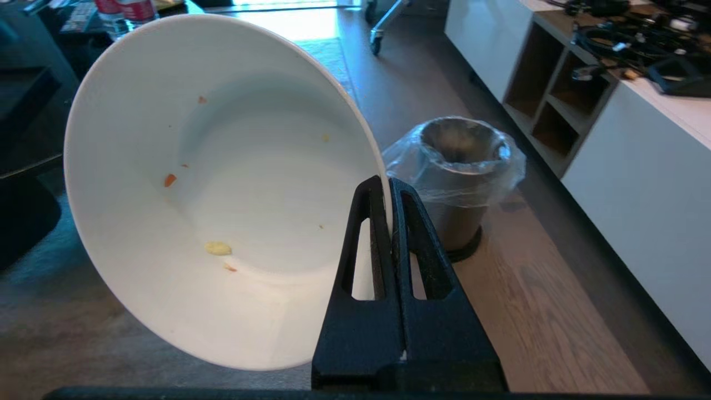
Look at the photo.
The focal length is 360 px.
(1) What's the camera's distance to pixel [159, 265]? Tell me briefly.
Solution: Pixel [159, 265] sits 0.16 m from the camera.
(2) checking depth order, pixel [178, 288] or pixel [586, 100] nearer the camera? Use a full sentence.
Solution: Comparing pixel [178, 288] with pixel [586, 100], the nearer to the camera is pixel [178, 288].
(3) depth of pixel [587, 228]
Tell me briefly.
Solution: The scene depth at pixel [587, 228] is 1.01 m.
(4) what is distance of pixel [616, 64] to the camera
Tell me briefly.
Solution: Pixel [616, 64] sits 0.80 m from the camera.
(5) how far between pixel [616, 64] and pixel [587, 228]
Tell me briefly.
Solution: Going straight from pixel [616, 64] to pixel [587, 228] covers 0.44 m.
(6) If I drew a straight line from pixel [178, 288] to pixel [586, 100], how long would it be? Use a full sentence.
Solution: A straight line from pixel [178, 288] to pixel [586, 100] would be 1.11 m long.
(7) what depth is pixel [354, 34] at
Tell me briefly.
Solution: Measured from the camera, pixel [354, 34] is 1.77 m away.
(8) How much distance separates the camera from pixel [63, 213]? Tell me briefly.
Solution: The scene depth at pixel [63, 213] is 1.02 m.
